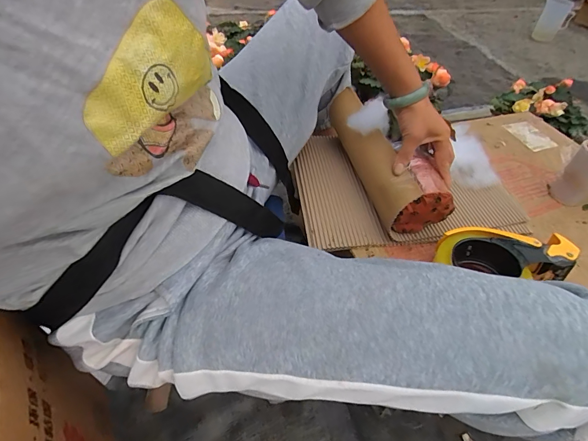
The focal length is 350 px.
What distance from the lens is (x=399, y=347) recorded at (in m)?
0.234

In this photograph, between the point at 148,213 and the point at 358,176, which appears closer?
the point at 148,213

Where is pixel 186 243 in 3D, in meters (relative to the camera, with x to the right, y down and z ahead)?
(-0.090, 0.020, 0.308)

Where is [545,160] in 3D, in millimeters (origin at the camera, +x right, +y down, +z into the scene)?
(466, -112, 611)

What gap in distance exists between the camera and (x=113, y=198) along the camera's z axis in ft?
0.846

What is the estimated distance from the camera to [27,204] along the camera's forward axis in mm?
174

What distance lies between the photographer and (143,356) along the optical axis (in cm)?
31.8

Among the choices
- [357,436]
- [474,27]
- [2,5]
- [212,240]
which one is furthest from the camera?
[474,27]

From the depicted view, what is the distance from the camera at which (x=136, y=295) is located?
319mm

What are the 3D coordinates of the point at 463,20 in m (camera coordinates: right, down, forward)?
(0.895, -1.052, 1.770)

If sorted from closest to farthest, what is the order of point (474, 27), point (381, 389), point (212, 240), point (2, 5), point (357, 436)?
point (2, 5)
point (381, 389)
point (212, 240)
point (357, 436)
point (474, 27)

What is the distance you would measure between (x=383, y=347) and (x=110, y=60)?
0.762 ft

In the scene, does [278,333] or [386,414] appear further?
[386,414]

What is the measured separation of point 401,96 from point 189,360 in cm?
35.5

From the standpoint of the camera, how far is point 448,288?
0.793 feet

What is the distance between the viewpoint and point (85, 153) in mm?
181

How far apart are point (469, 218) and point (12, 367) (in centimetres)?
58.5

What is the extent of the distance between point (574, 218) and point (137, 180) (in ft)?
2.072

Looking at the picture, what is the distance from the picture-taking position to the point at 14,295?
0.289 m

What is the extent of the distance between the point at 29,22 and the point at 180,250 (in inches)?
7.29

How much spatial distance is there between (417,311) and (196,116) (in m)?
0.235

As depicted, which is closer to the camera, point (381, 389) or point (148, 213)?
point (381, 389)

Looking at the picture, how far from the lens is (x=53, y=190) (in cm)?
18.0
